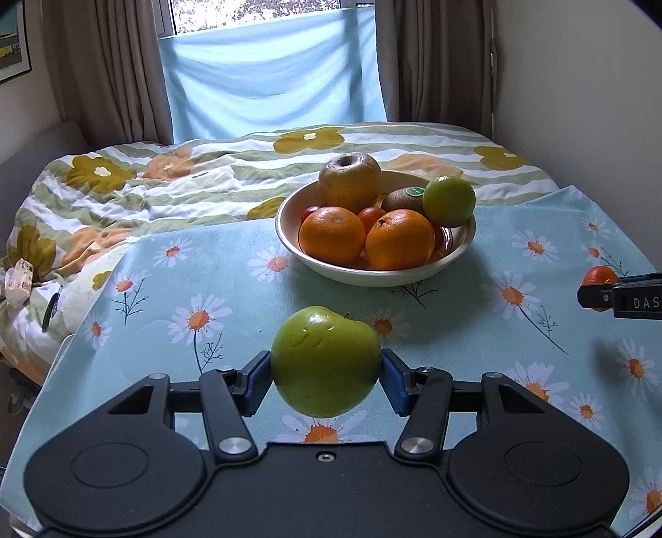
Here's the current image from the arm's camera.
The z-distance from the camera to the bowl is 312 mm.
The true width of the green apple at (x=325, y=357) is 48 mm.
The segment joining the bowl at (x=288, y=217) and the green apple at (x=325, y=357) has a length of 219 mm.
